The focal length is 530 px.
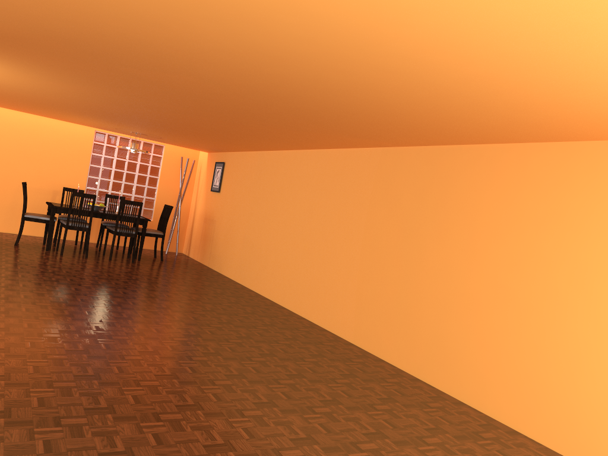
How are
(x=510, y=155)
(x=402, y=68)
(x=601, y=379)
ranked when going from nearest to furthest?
1. (x=402, y=68)
2. (x=601, y=379)
3. (x=510, y=155)

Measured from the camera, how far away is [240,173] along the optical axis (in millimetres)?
7199

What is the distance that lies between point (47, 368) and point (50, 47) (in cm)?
178

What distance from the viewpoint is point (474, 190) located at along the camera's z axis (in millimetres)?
3610

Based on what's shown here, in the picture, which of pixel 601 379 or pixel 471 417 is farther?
pixel 471 417

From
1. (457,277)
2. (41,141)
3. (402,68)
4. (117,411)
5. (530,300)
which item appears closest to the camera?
(402,68)

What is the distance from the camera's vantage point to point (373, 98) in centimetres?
284

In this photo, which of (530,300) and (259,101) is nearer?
(530,300)

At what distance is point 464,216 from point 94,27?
2559 mm

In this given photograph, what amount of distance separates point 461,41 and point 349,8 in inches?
16.5

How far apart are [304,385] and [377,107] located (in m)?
1.72

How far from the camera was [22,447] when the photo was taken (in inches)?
77.0

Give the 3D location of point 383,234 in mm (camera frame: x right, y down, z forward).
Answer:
(664, 57, 4380)

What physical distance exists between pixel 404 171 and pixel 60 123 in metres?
5.74

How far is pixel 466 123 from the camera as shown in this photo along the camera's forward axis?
3041mm

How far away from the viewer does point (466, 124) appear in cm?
307

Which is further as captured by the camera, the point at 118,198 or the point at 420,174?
the point at 118,198

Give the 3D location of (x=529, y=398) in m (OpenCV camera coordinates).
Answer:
(1.30, 0.98, 3.04)

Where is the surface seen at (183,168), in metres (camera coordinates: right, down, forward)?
(-2.00, -0.99, 8.75)

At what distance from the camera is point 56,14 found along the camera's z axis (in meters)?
2.33

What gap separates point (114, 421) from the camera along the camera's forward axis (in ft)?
7.56

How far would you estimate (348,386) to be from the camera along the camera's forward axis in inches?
132

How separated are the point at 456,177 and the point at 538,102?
1.41 meters
